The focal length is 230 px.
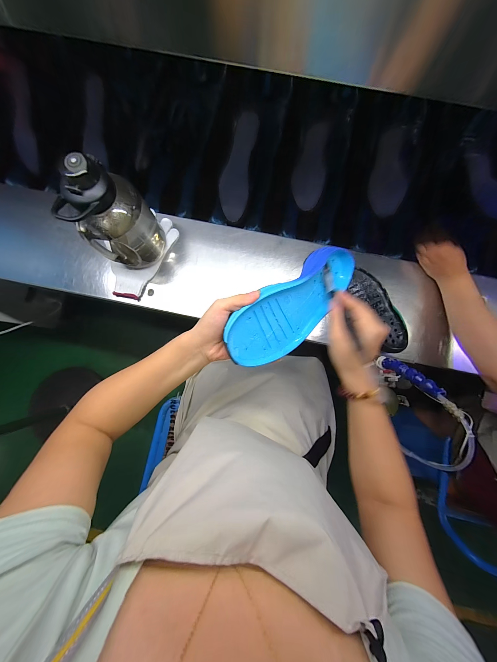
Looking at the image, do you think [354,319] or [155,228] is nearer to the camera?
[354,319]

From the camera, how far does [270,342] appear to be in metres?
0.318

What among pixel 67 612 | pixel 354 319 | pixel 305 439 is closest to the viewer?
pixel 67 612

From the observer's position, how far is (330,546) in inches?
6.56

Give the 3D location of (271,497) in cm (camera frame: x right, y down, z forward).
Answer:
(2.0, 14.0, 18.9)

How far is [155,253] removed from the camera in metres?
0.527

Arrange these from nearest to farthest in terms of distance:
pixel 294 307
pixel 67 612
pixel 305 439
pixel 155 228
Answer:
pixel 67 612 → pixel 294 307 → pixel 305 439 → pixel 155 228

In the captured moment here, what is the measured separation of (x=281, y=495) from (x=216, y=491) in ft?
0.184

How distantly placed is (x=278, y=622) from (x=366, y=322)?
0.895ft

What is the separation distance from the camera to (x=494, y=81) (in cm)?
85.9

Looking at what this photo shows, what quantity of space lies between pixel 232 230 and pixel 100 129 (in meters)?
0.426

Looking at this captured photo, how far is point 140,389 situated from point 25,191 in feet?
2.097

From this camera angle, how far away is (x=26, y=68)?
57.4cm

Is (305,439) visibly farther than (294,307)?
Yes

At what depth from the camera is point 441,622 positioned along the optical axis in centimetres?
17.5

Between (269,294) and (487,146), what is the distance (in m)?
0.835

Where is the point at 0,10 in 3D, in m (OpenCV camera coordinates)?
(-0.646, -0.837, 0.590)

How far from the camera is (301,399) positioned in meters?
0.448

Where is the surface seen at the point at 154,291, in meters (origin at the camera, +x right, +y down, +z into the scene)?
(-0.223, -0.093, 0.534)

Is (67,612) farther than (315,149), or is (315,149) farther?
(315,149)

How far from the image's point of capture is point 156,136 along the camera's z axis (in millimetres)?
544

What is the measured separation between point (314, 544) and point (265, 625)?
5.3cm

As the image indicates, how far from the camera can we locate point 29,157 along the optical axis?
2.005 feet
